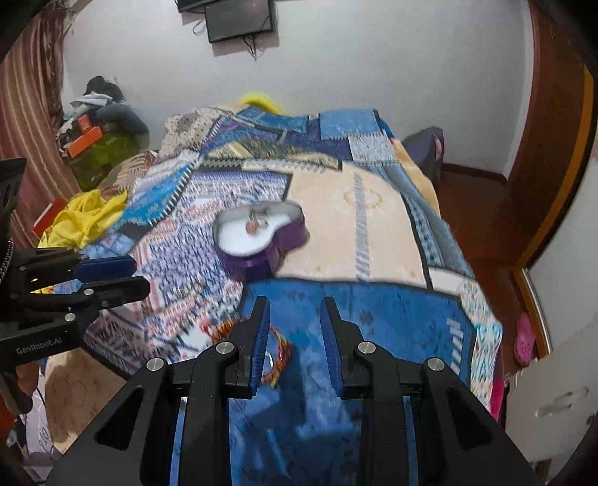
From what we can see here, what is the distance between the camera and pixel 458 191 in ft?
4.23

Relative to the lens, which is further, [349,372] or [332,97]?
[332,97]

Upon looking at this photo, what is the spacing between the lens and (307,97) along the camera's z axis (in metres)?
1.21

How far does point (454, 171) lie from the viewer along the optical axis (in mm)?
1422

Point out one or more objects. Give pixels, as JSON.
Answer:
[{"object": "yellow cloth", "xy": [84, 219]}, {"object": "bracelet", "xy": [281, 352]}]

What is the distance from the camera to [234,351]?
0.07m

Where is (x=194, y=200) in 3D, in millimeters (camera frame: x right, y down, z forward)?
(-148, -72, 327)

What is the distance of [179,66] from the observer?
104.3 centimetres

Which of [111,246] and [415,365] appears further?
[111,246]

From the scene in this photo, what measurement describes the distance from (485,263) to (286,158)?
3.863 ft

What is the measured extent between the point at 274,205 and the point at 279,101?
4.324 ft

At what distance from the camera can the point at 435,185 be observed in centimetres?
121.5

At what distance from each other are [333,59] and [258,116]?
0.75 m

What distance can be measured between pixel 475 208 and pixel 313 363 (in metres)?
1.64

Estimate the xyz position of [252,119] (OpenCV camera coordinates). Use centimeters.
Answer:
(-13.7, -44.9, 71.4)

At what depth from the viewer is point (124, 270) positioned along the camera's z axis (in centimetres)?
15.4

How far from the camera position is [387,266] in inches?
8.07

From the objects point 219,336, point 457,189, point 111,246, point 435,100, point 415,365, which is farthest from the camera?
point 457,189
